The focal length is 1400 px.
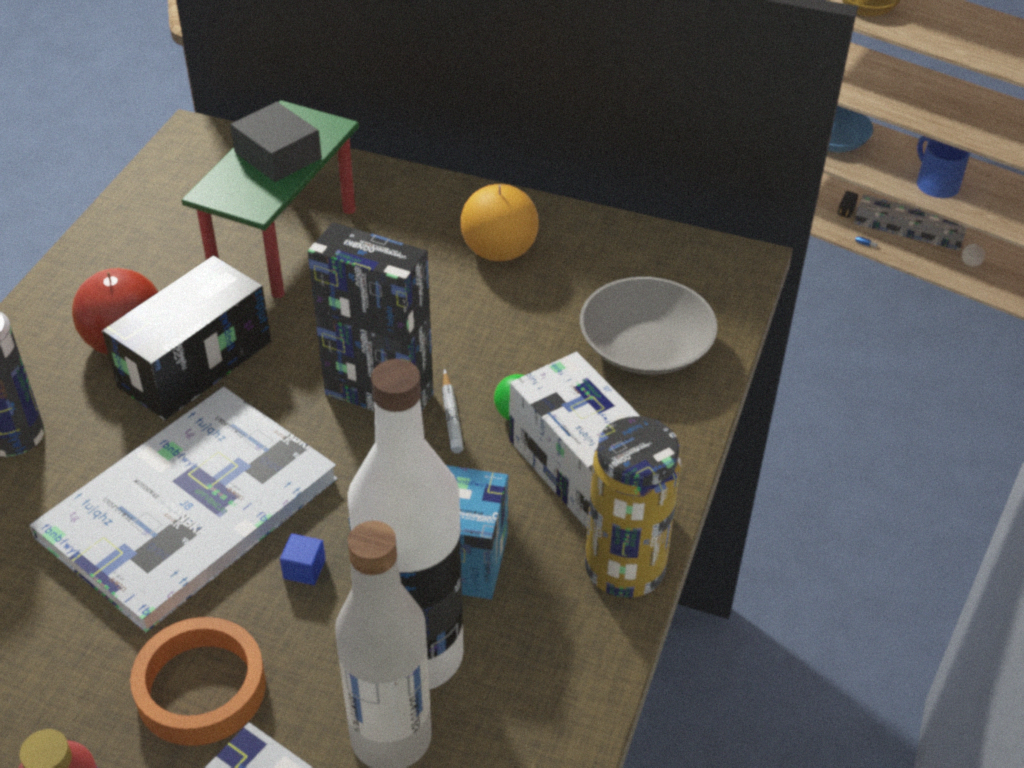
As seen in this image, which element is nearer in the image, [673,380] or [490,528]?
[490,528]

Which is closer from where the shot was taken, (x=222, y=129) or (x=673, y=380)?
(x=673, y=380)

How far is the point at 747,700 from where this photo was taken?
187.6 cm

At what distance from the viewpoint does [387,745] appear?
98.5 centimetres

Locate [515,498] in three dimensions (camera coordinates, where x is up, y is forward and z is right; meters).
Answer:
(-0.098, 1.191, 0.003)

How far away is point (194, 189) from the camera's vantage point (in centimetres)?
132.0

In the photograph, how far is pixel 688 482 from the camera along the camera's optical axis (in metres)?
1.206

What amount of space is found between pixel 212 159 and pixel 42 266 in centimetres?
23.0

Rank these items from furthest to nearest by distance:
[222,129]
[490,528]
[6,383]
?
[222,129] → [6,383] → [490,528]

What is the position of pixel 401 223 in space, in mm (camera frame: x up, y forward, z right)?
(167, 1450, -115)

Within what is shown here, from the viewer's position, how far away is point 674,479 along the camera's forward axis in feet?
3.391

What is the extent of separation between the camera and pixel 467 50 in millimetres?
1460

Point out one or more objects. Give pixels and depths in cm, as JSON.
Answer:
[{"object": "book", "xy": [183, 506], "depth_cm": 115.7}, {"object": "box", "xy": [369, 310], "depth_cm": 117.1}]

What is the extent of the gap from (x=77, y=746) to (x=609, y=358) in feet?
1.878

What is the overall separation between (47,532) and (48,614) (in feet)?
0.233

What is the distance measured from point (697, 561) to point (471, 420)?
2.431 ft

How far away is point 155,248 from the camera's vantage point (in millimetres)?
1418

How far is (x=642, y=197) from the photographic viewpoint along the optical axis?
151.3 centimetres
